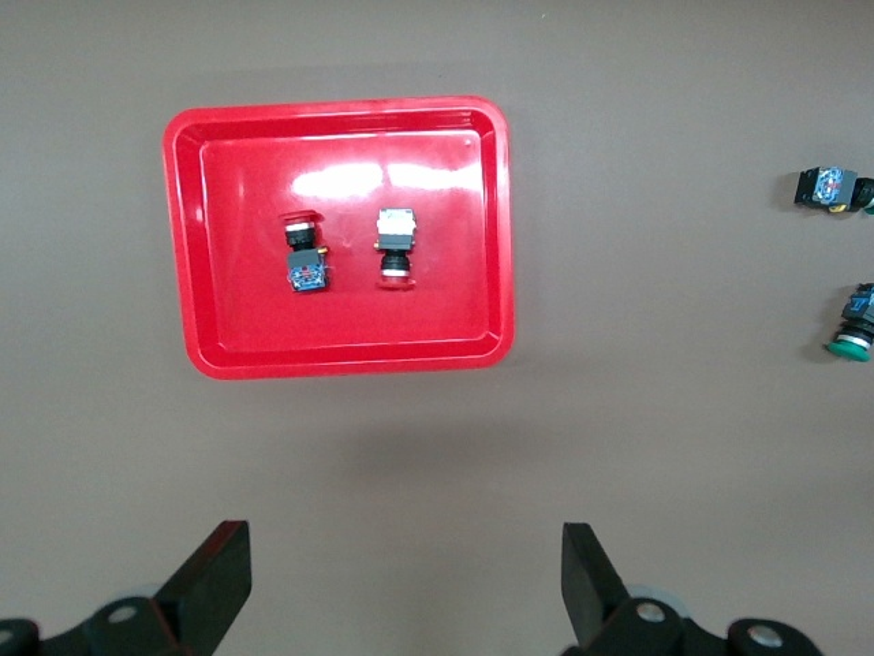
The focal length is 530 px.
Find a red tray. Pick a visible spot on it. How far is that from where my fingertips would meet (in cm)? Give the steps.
Where the fingertips would meet: at (408, 534), depth: about 16.4 cm
Red tray: at (243, 167), depth: about 53.0 cm
Forward = object depth - fingertip depth = 53.0 - 16.4 = 36.6 cm
Right of the fingertips: about -18.9 cm
Down from the fingertips: about -23.0 cm
Straight-line distance = sqrt(forward^2 + right^2 + down^2) = sqrt(36.6^2 + (-18.9)^2 + (-23.0)^2) = 47.2 cm
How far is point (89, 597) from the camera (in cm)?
60.2
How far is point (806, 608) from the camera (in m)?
0.618
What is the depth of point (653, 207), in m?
0.544
